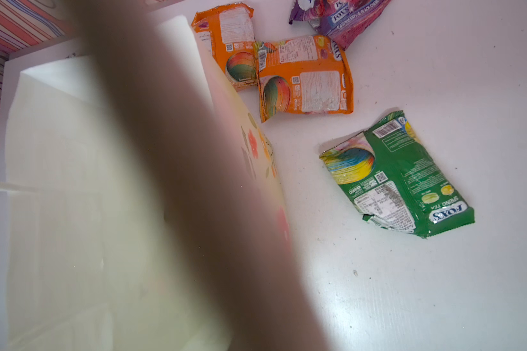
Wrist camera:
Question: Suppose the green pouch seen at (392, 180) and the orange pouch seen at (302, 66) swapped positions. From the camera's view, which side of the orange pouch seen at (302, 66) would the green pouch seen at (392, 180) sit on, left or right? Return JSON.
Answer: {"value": "left"}

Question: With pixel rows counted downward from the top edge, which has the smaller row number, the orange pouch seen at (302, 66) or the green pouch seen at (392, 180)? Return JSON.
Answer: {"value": "the orange pouch"}

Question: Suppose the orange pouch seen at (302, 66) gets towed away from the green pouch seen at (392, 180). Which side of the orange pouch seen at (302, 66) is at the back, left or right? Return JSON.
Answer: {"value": "right"}

